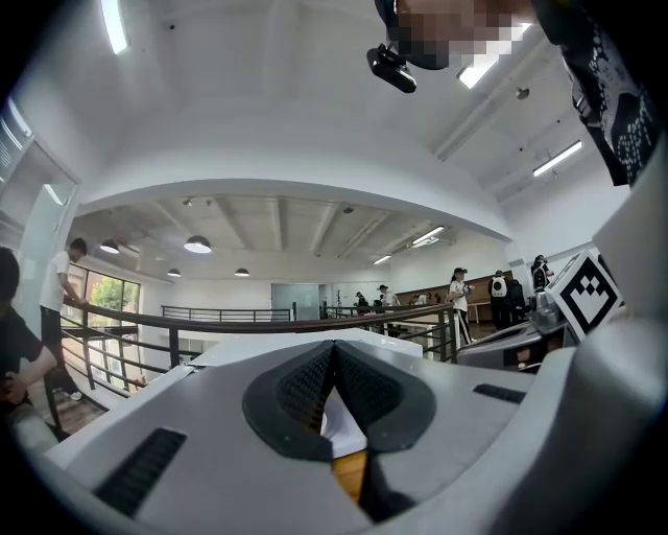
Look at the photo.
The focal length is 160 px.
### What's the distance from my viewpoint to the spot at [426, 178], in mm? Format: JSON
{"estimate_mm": 1880}

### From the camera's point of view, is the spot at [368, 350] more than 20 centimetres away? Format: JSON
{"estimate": false}

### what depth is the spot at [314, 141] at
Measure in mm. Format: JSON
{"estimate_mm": 1450}

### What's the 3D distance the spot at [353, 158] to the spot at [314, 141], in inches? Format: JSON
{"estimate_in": 18.2}

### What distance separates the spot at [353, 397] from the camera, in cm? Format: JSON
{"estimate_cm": 8.0}

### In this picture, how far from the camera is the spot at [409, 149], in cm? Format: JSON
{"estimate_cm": 194.2}

